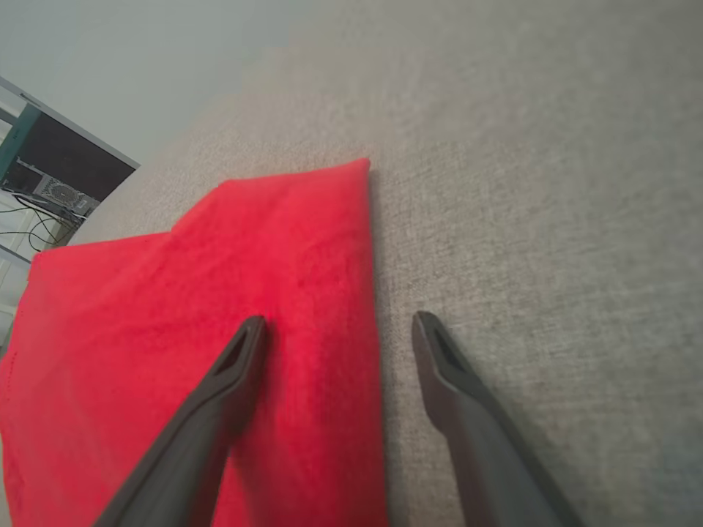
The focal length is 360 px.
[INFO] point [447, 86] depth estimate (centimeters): 14.4
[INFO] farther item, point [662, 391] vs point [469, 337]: point [469, 337]
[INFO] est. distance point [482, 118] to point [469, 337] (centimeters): 7.5
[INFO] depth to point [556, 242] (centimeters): 9.4
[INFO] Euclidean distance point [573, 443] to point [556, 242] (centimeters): 4.8
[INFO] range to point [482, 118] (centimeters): 12.6
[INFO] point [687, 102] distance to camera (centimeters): 8.9
